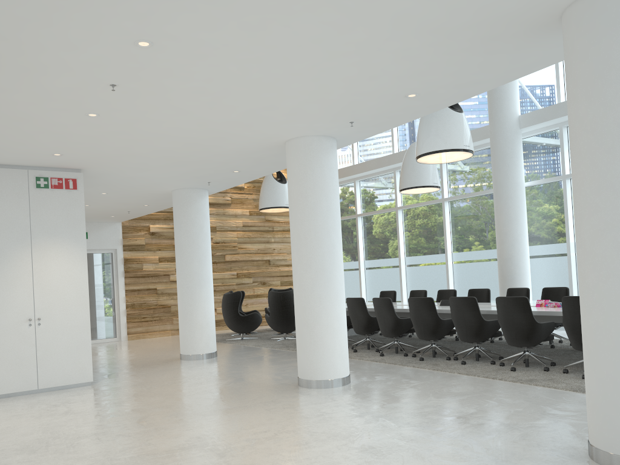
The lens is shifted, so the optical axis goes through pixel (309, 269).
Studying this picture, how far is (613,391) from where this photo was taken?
11.4ft

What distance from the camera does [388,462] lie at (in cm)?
383

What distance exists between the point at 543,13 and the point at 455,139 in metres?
4.15

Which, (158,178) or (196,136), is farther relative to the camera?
(158,178)

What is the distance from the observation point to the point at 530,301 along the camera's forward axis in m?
11.4

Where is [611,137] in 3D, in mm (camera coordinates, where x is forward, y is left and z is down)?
(3420, -1922, -840)

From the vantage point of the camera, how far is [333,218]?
21.8 ft

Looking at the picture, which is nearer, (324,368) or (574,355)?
(324,368)

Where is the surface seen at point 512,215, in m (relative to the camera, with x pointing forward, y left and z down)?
(11.37, -4.29, -1.15)

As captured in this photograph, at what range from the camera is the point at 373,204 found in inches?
623

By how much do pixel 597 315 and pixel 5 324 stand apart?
6.92m

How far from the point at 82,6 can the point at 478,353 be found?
651cm

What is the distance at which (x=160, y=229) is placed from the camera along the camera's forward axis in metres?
14.6

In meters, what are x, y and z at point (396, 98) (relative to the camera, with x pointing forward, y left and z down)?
(5.40, -0.87, -1.72)

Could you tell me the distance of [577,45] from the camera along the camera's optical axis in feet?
11.8

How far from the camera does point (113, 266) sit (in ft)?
45.9

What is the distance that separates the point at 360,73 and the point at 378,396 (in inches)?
133

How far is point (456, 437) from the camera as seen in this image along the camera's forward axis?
4.33 meters

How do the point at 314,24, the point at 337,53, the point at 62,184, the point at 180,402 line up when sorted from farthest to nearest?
the point at 62,184
the point at 180,402
the point at 337,53
the point at 314,24

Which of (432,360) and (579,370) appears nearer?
(579,370)

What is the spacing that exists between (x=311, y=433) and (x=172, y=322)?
35.1ft

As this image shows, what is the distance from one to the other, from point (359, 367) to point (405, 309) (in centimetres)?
178

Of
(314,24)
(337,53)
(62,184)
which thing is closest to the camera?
(314,24)
